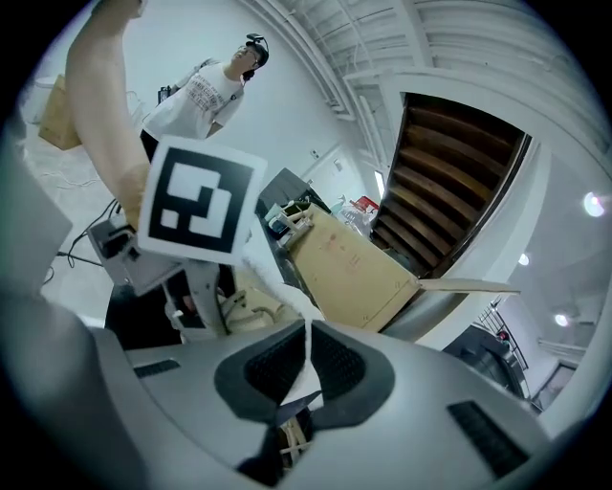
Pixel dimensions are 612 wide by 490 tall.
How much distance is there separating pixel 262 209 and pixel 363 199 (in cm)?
58.1

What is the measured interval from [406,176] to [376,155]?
1113mm

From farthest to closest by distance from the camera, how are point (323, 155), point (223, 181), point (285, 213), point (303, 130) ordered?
point (323, 155) → point (303, 130) → point (285, 213) → point (223, 181)

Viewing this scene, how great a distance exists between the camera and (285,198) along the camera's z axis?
1.019 meters

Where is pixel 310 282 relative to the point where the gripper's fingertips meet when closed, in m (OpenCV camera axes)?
(0.014, 0.079, 0.432)

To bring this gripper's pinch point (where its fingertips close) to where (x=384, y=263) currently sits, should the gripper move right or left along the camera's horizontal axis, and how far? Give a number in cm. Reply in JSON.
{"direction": "right", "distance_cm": 21.6}

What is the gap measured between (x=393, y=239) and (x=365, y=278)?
239.8 cm

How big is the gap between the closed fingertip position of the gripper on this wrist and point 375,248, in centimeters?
35.7

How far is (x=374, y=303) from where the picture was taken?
36.3cm

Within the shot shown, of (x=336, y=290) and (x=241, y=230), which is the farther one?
(x=336, y=290)

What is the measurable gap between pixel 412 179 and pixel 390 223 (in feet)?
2.816

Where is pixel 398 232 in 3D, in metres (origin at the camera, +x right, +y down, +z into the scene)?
(1.460, -0.260, 2.129)

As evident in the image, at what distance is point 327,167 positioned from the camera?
2.823 meters

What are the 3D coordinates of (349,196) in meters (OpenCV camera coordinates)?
(1.109, -1.390, 3.711)

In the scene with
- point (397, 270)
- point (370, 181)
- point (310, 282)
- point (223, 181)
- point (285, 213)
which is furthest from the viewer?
point (370, 181)

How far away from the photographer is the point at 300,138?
2167 mm

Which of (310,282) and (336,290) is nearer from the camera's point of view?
(336,290)

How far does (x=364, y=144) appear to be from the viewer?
106.76 inches

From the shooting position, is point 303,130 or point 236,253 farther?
point 303,130

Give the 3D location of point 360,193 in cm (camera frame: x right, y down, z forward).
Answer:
(147.9, -153.0, 380.8)

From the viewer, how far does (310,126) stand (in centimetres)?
208.1

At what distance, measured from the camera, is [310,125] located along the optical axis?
2067 millimetres

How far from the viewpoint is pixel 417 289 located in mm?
320

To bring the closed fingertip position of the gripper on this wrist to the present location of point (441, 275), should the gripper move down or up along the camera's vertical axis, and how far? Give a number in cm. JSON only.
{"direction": "down", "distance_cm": 37.3}

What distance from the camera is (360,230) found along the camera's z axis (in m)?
0.696

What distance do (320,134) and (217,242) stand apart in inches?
118.76

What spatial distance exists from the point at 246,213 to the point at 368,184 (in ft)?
14.218
